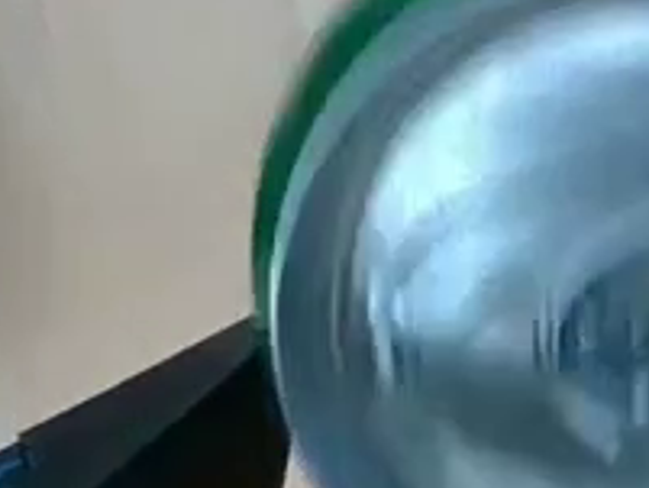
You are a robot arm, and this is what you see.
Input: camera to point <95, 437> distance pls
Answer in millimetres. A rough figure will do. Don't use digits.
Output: eighty-one millimetres
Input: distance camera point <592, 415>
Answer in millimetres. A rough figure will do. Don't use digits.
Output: seventy-nine millimetres
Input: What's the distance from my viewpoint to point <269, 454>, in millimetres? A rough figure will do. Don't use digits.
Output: one hundred two millimetres
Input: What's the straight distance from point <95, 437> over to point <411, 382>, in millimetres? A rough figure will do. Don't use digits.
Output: twenty-four millimetres
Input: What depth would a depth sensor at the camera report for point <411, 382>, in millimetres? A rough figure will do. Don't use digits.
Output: eighty-two millimetres
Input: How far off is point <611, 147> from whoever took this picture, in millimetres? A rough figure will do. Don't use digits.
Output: seventy-five millimetres
